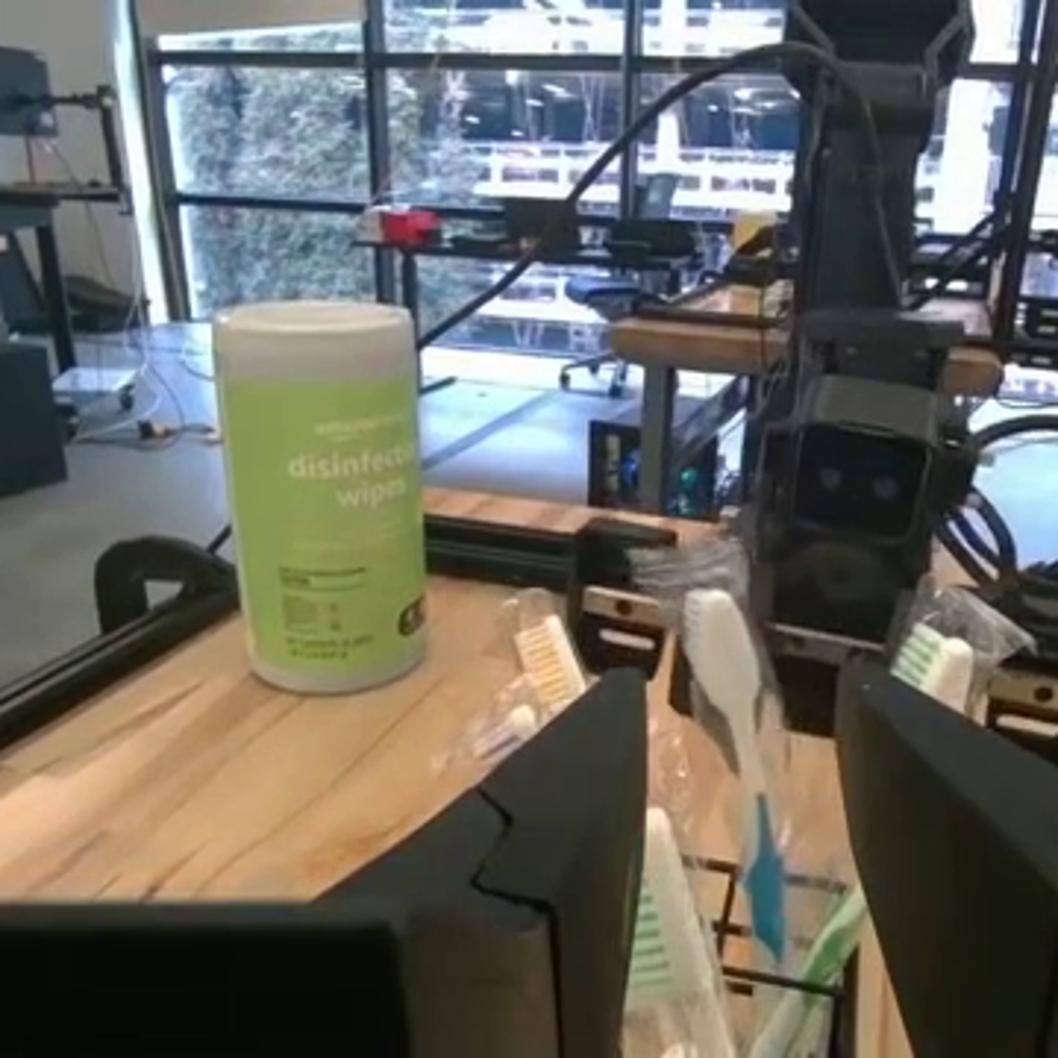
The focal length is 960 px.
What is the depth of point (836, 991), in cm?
23.6
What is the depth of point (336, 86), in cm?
461.0
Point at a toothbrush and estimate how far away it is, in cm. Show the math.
Location: (936, 659)
Edges: (902, 646), (971, 681)
Apparent size = √((971 − 902)² + (681 − 646)²) = 77 px
True size ≈ 1.8 cm
Depth = focal length × true size ÷ apparent size = 960 × 1.8 ÷ 77 = 22.4 cm
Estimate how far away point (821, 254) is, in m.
0.42
